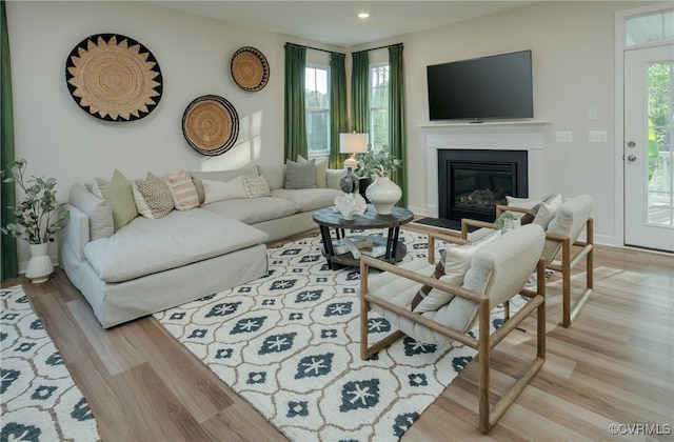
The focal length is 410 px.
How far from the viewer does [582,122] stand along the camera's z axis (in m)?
4.38

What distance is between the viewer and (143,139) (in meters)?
4.56

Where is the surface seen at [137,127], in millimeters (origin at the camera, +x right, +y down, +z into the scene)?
(-2188, -1022, 4500)

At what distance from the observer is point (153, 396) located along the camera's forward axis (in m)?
1.95

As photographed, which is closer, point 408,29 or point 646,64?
point 646,64

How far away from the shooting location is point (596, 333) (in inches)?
97.0

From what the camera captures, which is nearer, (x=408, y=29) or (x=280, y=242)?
(x=280, y=242)

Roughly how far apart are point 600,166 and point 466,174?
1579mm

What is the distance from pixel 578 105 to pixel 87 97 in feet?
16.7

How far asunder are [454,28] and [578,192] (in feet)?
8.49

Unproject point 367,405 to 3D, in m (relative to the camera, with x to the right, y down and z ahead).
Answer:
(0.13, 0.83, 1.84)

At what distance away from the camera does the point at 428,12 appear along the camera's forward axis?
15.9 feet

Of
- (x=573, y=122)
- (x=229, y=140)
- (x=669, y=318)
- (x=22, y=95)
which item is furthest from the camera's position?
(x=229, y=140)

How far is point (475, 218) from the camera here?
18.1 ft

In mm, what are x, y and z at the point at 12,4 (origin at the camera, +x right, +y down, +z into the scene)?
(-2885, -1922, 3645)

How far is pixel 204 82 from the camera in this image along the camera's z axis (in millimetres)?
5012

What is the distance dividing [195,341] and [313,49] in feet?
16.3

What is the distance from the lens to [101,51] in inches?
163

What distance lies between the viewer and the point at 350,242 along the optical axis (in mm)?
3730

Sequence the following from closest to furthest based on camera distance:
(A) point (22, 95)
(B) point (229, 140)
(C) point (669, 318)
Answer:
1. (C) point (669, 318)
2. (A) point (22, 95)
3. (B) point (229, 140)

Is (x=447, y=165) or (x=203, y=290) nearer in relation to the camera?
(x=203, y=290)

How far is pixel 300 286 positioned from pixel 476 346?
182 centimetres

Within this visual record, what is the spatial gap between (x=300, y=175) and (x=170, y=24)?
2.26 m
